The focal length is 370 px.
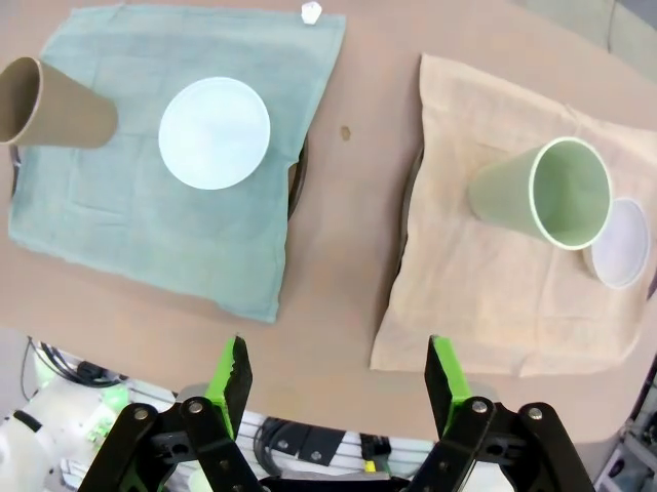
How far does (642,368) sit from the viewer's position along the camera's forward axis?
451 mm

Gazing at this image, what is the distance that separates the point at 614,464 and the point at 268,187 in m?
2.391

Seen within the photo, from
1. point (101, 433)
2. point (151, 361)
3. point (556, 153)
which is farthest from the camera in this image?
point (101, 433)

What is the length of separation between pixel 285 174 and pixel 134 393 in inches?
19.96

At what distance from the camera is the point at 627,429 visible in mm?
1418

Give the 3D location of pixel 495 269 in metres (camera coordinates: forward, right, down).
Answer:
(0.413, 0.191, 0.018)

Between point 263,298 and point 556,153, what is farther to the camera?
point 263,298

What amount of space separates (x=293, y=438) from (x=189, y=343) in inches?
11.21

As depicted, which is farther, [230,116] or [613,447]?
[613,447]

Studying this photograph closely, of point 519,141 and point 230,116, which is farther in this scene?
point 519,141

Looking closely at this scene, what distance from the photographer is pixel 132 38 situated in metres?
0.362

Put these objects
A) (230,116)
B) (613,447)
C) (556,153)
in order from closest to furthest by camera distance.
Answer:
(556,153)
(230,116)
(613,447)

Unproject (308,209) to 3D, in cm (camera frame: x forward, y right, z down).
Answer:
(40.9, -2.8, -4.9)

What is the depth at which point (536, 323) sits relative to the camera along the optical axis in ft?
1.370

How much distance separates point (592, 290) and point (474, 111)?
28.7cm

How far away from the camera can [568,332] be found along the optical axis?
0.418 metres

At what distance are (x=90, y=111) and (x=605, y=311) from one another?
688 mm

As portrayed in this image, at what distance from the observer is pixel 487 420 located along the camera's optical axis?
0.093 m

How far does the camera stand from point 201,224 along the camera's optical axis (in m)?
0.400

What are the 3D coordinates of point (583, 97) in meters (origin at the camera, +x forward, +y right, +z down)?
(0.390, 0.334, -0.209)

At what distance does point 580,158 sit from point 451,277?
20.0 cm

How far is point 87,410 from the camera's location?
20.57 inches

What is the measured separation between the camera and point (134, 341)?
1.409 ft
